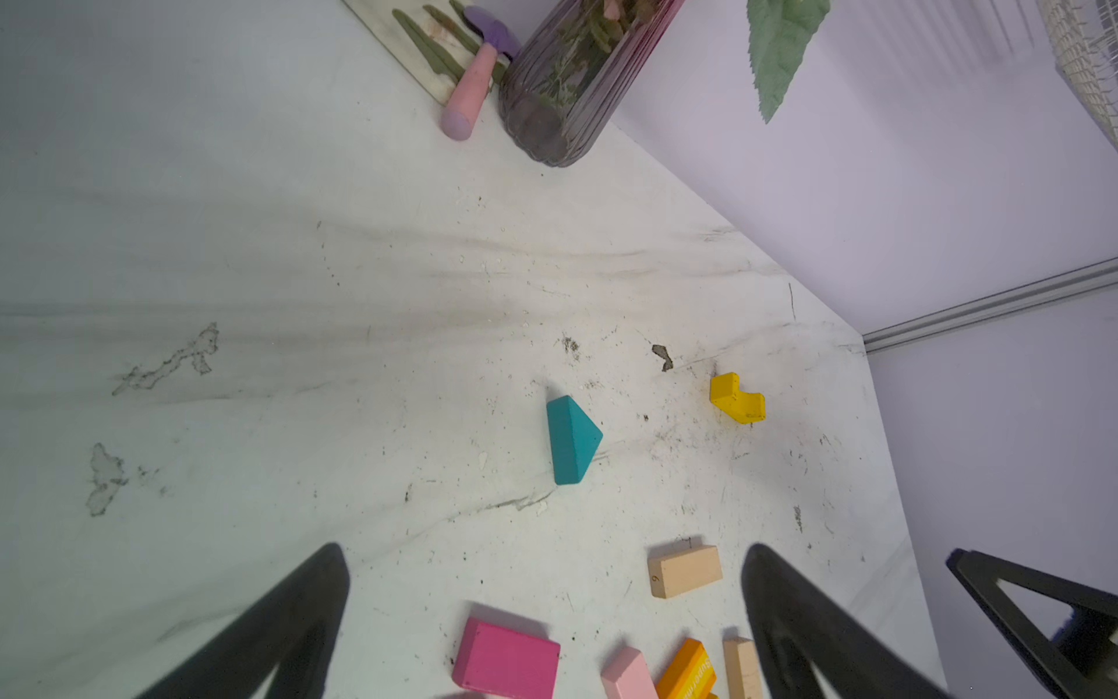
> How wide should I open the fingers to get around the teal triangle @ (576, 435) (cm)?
About 4.0 cm.
